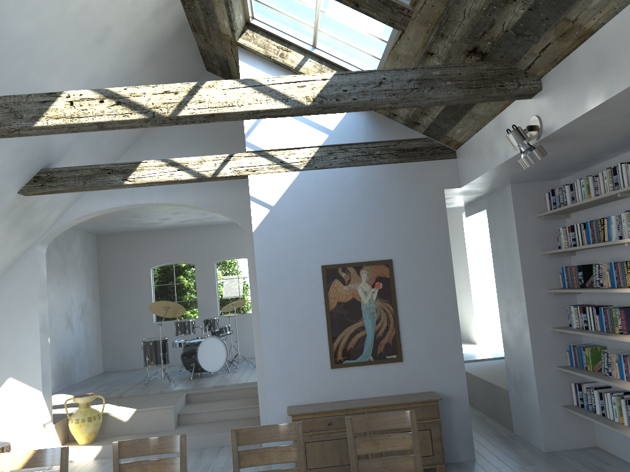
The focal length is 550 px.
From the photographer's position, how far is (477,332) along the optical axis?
1043 cm

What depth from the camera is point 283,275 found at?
5578 mm

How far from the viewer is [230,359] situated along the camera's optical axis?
38.6 feet

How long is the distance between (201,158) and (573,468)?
4665 millimetres

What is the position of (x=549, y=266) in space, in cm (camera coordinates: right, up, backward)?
(246, -32, -572)

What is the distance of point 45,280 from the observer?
6.91m

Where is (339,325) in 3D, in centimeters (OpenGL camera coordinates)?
(25, -91, -555)

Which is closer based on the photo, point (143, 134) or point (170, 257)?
point (143, 134)

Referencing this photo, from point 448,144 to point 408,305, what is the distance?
1744mm

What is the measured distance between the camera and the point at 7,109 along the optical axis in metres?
3.65

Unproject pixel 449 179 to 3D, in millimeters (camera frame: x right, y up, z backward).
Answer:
(1420, 601, -5762)

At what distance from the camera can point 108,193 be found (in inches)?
270

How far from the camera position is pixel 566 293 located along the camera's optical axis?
5.59 m

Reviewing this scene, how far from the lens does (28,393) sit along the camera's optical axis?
656 centimetres

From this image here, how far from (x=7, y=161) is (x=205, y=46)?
8.17 ft

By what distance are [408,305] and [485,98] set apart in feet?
7.92

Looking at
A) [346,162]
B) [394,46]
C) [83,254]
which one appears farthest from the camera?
[83,254]

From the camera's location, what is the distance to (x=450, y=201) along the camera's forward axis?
22.0ft

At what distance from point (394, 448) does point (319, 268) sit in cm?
236

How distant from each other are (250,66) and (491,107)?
2590 millimetres

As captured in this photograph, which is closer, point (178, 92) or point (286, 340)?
point (178, 92)

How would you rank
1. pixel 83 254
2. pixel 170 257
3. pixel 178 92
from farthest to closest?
pixel 170 257
pixel 83 254
pixel 178 92

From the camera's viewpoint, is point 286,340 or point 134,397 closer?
point 286,340
